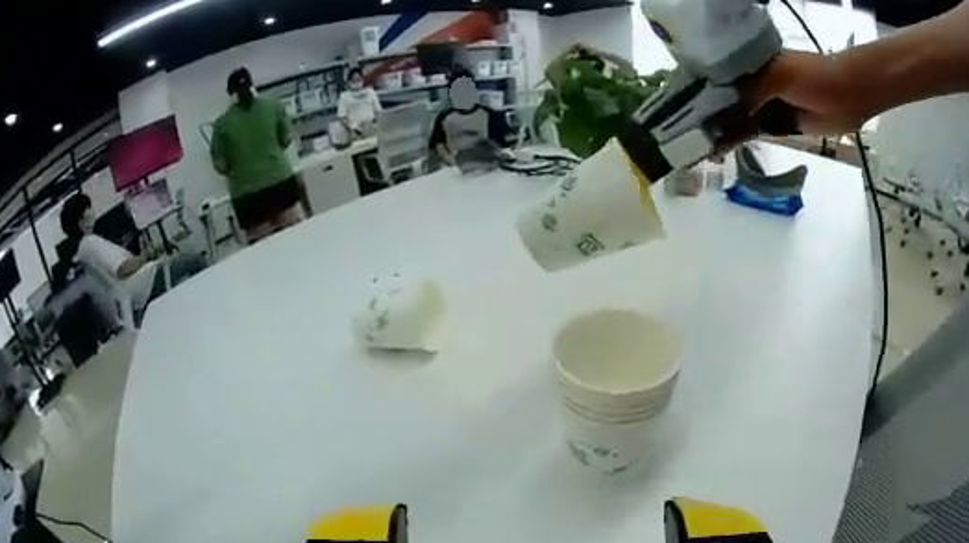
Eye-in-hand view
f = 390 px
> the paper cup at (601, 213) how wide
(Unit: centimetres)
Around 6.1 cm, I'd say.
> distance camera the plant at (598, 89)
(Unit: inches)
That's 27.2 in.
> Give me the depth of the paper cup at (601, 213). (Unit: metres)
I'd say 0.235 m.
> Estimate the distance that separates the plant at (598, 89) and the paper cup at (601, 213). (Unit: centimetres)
I'd say 62.3 cm.
